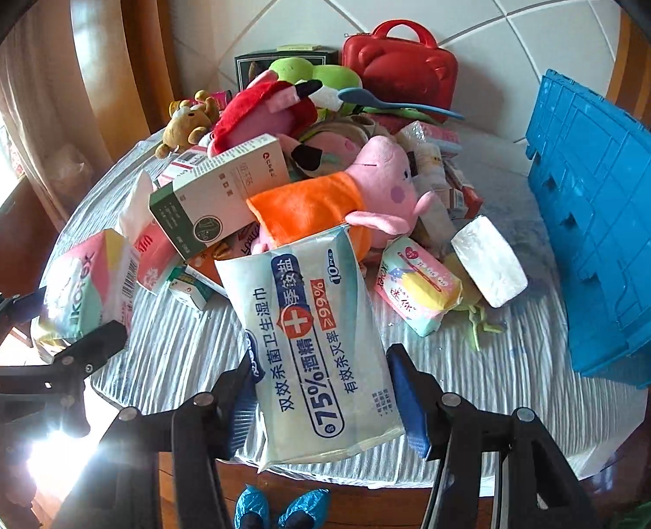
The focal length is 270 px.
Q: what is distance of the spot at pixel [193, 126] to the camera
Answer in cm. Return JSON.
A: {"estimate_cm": 47.5}
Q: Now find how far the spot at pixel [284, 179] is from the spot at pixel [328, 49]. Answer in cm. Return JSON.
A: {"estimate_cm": 62.4}
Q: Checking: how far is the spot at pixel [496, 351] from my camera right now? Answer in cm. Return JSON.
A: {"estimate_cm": 26.1}
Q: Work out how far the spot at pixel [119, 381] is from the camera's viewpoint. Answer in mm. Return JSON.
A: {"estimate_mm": 226}
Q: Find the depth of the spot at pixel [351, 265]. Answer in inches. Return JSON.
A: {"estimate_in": 4.8}
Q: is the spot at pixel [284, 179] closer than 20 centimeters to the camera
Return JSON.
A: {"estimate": false}
